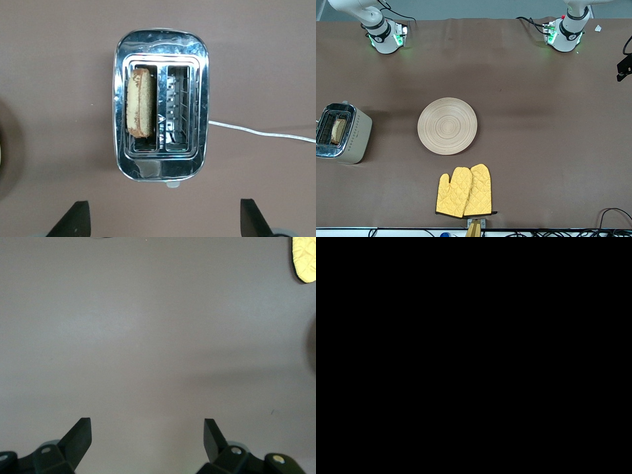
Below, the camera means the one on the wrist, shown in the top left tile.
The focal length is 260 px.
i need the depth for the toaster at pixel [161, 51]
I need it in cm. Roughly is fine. Roughly 40 centimetres
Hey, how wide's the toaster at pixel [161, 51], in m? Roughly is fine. Roughly 0.16 metres
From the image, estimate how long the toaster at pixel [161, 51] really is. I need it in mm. Roughly 247 millimetres
